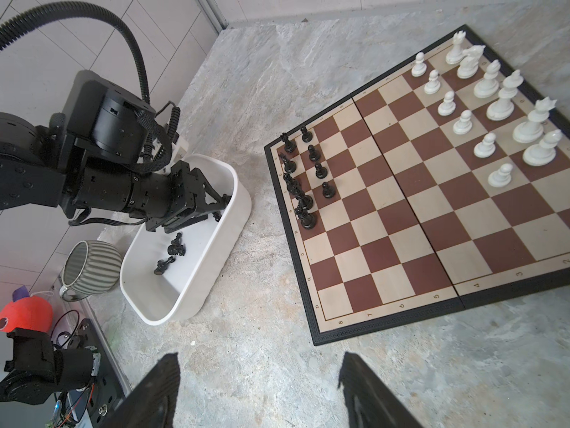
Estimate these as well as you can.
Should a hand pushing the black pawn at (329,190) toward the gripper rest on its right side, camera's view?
Yes
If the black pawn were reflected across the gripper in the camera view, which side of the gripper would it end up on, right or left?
Left
